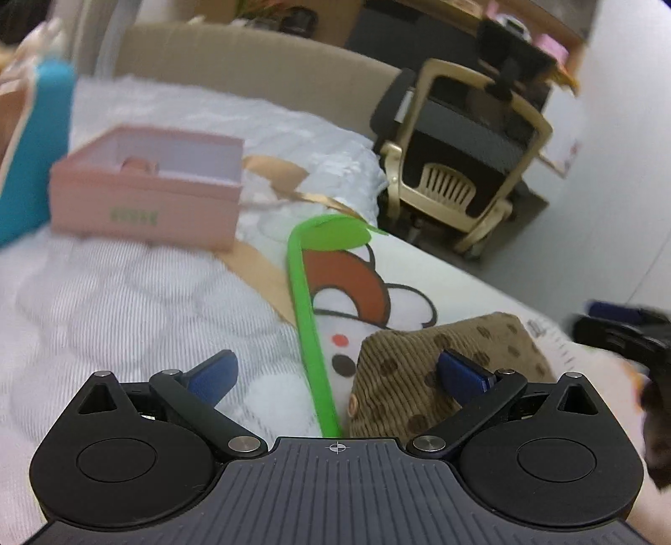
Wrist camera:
The spot at (445, 157) lies at a distance from the cartoon play mat seen at (420, 268) of about seven hundred ninety-six millimetres.
Straight-line distance, the pink box seen at (147, 189) to the white quilted bed seen at (126, 294): one hundred one millimetres.
Seen from the camera, the cartoon play mat seen at (420, 268) lies at a depth of three hundred fifty-two millimetres.
